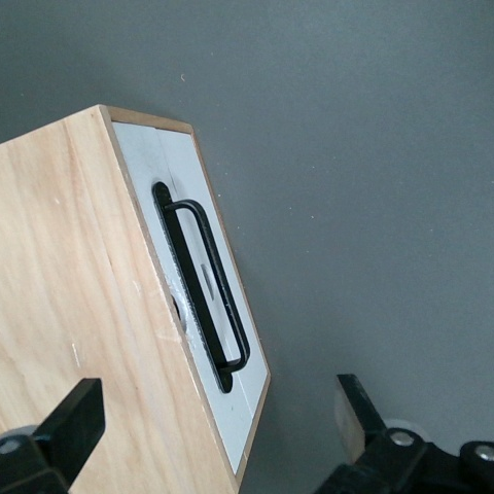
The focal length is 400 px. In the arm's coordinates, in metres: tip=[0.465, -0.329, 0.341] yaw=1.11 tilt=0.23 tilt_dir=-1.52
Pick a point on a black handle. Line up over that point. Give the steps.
Black handle: pixel (223, 365)
Spot straight below the gripper: (294, 245)
Offset right in the image ≈ -0.052 m
Offset up in the image ≈ -0.086 m
Image right, in the arm's axes = (cos(yaw), sin(yaw)) = (cos(1.11), sin(1.11)) = (0.445, 0.896)
Image up, in the arm's axes = (-sin(yaw), cos(yaw)) = (-0.896, 0.445)
Move = offset right × image right + offset up × image up = -0.052 × (0.445, 0.896) + (-0.086) × (-0.896, 0.445) = (0.054, -0.085) m
Goal = tip + move = (0.465, -0.329) + (0.054, -0.085) = (0.519, -0.414) m
Length of the move = √(0.054² + (-0.085)²) = 0.101 m
Lined up before the move (within 0.02 m)? 0.101 ≥ 0.02, so no
